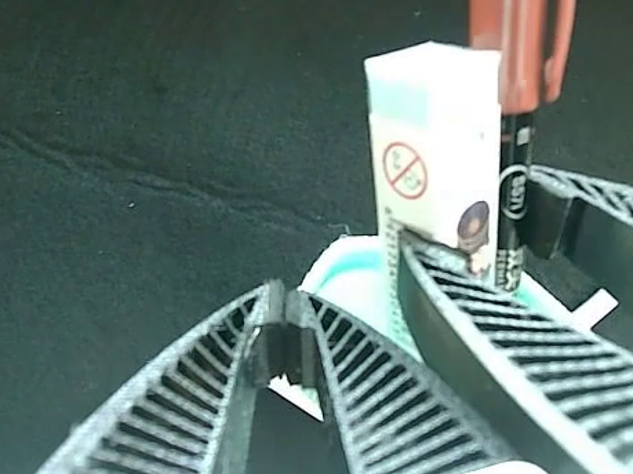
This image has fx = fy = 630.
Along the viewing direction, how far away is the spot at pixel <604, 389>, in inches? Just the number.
3
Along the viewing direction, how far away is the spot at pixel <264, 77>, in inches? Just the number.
15
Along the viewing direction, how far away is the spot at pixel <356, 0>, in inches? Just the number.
14
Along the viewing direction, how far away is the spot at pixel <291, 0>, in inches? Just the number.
15
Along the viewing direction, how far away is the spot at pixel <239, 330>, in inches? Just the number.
5
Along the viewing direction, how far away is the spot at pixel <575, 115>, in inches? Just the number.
12
